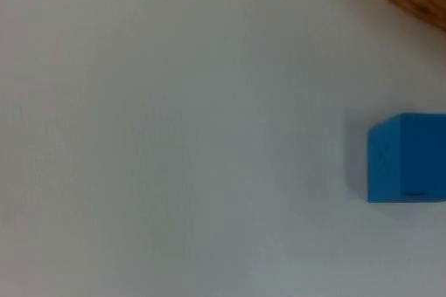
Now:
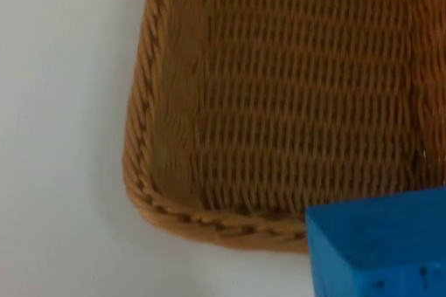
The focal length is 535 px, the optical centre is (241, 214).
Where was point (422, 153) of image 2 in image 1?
out of view
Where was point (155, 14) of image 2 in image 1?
out of view
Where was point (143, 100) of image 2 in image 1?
out of view
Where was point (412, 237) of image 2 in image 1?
on the gripper
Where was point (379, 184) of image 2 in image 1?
out of view
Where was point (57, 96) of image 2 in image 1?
out of view
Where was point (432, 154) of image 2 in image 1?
out of view
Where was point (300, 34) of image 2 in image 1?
out of view
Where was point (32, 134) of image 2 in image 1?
out of view
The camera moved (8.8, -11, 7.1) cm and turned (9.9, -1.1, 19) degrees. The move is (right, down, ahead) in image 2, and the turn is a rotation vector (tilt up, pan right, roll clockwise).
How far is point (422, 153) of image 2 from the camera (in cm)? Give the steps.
In image 1: out of view, so can't triangulate
Depth by eye ≈ 32.4 cm
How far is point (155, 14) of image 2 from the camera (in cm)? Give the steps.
In image 1: out of view, so can't triangulate
Depth by eye ≈ 27.8 cm
